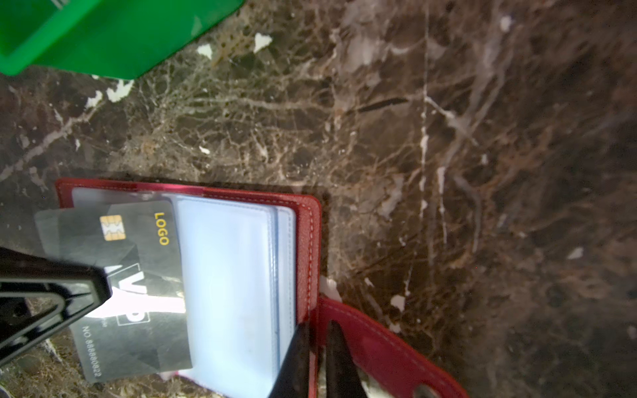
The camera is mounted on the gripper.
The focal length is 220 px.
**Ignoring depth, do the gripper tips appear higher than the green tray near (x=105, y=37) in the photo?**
No.

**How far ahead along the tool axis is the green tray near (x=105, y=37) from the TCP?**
The fingertips would draw level with the green tray after a forward move of 3.7 cm.

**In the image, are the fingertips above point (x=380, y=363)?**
Yes.

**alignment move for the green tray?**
Aligning the claw with the green tray in the end effector's frame takes 7.5 cm to the left and 10.2 cm up.

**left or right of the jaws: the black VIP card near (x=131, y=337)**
The black VIP card lies to the gripper's left.

